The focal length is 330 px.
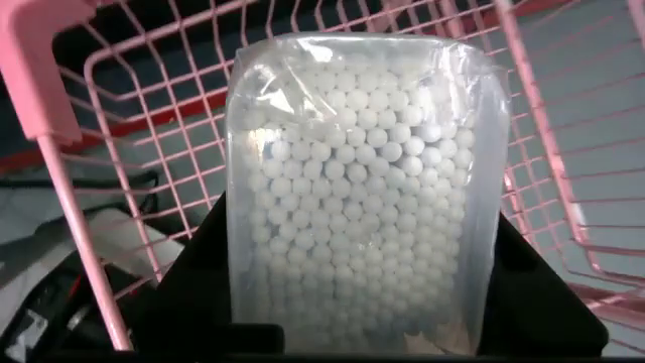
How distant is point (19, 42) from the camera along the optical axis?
182 millimetres

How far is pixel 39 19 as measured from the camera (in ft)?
0.633

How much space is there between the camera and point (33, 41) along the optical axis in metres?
0.191

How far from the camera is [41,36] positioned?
0.198m

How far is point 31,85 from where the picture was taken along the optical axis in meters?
0.181
